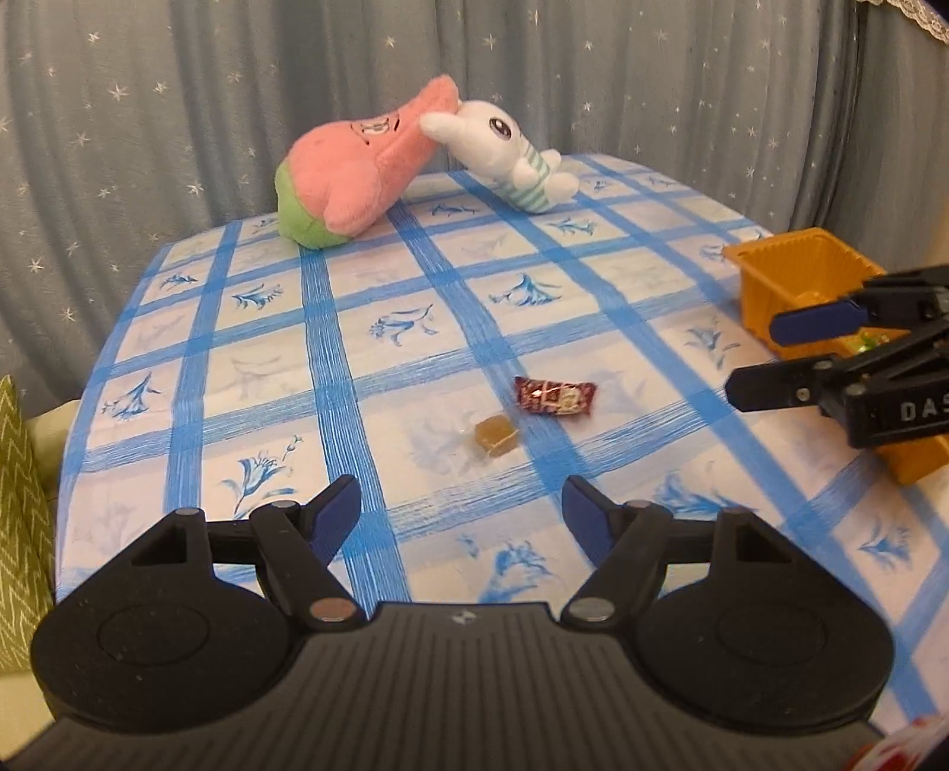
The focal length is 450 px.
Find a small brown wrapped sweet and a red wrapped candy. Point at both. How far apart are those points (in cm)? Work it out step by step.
Small brown wrapped sweet: at (496, 436), depth ~ 25.7 cm
Red wrapped candy: at (556, 396), depth ~ 27.2 cm
Difference across the image ~ 4.5 cm
Depth difference = 27.2 - 25.7 = 1.5 cm
Straight-line distance = sqrt(difference across the image**2 + depth difference**2) = sqrt(4.5**2 + 1.5**2) = 4.7 cm
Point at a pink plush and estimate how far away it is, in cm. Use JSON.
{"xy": [356, 178], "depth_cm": 39.9}
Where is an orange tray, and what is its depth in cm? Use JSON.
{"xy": [789, 267], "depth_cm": 34.6}
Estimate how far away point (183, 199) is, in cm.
55.3
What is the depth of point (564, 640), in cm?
5.3
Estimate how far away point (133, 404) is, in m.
0.297
